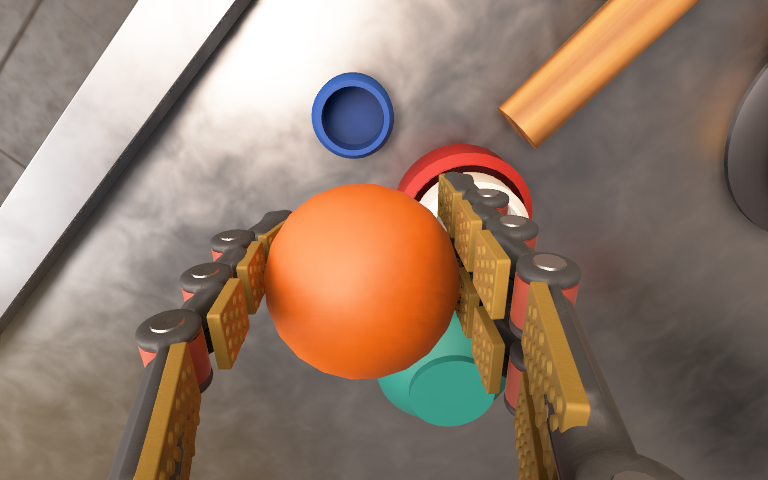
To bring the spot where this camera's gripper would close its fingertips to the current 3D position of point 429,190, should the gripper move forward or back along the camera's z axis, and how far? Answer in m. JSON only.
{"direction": "forward", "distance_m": 0.260}

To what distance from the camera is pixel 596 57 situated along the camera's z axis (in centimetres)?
38.2

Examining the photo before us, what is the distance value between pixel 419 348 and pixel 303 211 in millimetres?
58

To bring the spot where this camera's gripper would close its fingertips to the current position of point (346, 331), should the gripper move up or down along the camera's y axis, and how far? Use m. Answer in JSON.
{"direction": "down", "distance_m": 0.025}

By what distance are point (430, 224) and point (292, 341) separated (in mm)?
58

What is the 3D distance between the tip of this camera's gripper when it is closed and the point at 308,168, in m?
0.318

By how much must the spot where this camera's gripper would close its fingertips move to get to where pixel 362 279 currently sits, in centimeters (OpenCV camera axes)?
(0.2, 1.0, -4.5)

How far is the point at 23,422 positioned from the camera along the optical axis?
1.969 feet

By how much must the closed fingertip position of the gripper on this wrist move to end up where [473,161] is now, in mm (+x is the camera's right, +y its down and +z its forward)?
(96, -78, 254)

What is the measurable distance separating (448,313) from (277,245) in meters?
0.060

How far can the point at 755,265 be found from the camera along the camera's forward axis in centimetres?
54.2

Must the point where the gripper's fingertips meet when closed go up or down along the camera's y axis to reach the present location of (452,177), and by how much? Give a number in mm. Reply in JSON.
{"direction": "up", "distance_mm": 26}

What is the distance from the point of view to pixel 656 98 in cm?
45.2

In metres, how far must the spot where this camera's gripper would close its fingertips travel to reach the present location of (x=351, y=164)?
0.312

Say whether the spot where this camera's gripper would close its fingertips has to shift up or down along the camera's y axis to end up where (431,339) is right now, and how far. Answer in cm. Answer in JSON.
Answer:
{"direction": "down", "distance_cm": 3.0}

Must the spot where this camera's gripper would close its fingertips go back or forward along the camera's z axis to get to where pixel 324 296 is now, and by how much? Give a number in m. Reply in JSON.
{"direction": "back", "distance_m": 0.044}

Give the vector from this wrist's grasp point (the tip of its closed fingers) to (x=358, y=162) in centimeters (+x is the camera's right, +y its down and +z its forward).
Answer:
(-1.9, -8.5, 29.9)

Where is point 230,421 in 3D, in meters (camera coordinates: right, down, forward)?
(-0.217, 0.257, 0.615)

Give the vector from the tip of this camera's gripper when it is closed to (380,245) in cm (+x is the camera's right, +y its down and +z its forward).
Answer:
(0.7, 0.0, -4.2)

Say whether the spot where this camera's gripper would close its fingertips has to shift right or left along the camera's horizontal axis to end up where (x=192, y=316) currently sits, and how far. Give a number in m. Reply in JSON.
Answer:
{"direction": "left", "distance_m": 0.040}
